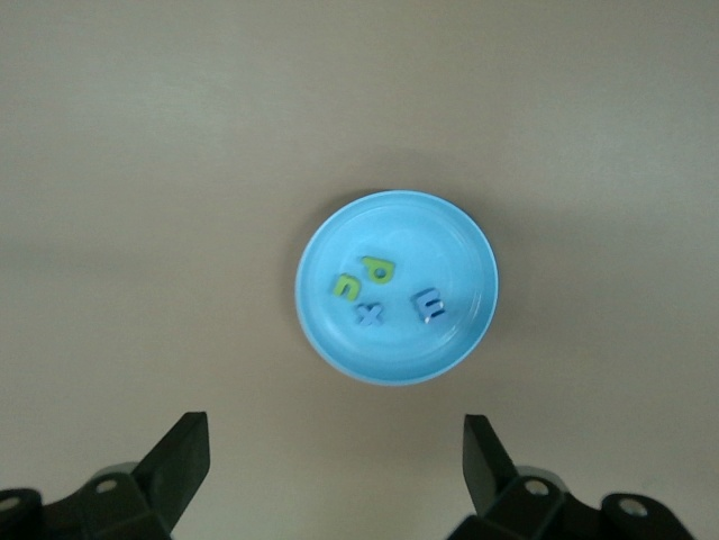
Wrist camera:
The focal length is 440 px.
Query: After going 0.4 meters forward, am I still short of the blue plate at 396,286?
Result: No.
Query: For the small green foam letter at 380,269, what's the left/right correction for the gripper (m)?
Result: 0.027 meters right.
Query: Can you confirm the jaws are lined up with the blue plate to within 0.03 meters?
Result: No.
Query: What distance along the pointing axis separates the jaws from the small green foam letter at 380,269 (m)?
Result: 0.286 meters.
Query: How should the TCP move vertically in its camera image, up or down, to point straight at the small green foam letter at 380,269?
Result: Up.
